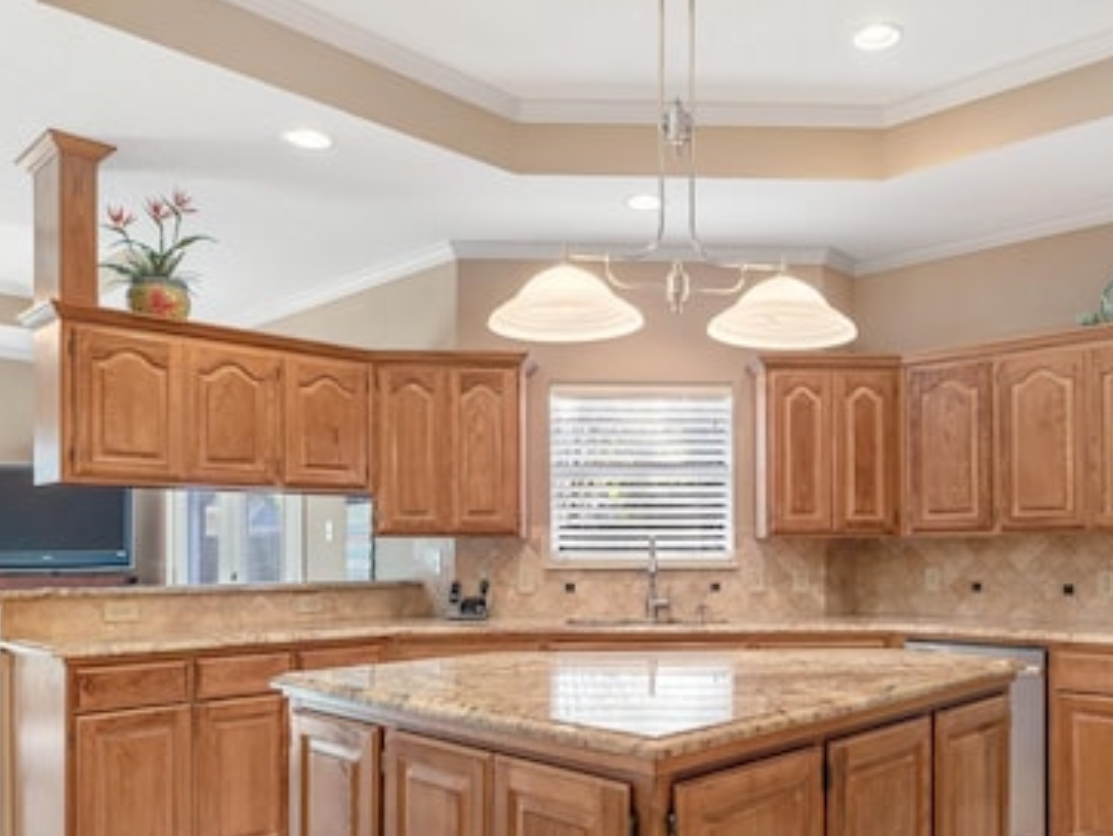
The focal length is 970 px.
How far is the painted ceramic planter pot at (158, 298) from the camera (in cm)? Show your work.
Endpoints: (126, 295), (191, 303)
True size: about 27.0 cm
Apparent size = sqrt((191 - 126)^2 + (303 - 295)^2) = 65 px
Distance from the camera = focal length * true size / apparent size = 970 * 27.0 / 65 = 402.9 cm
